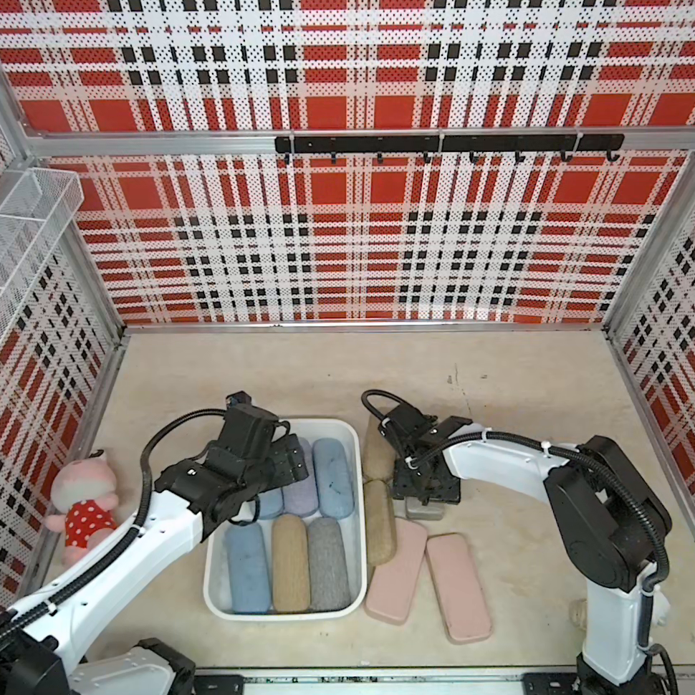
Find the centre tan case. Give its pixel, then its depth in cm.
(290, 564), 84.4 cm
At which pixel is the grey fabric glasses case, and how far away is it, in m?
(329, 590), 0.818 m
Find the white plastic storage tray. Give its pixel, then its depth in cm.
(353, 432), 96.5 cm
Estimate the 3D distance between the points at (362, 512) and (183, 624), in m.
0.332
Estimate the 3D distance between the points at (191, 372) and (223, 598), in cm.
50.8
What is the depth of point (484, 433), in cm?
64.4
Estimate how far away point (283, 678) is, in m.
0.781
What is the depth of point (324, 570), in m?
0.834
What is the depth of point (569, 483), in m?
0.516
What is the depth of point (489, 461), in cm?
62.4
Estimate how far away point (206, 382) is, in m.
1.139
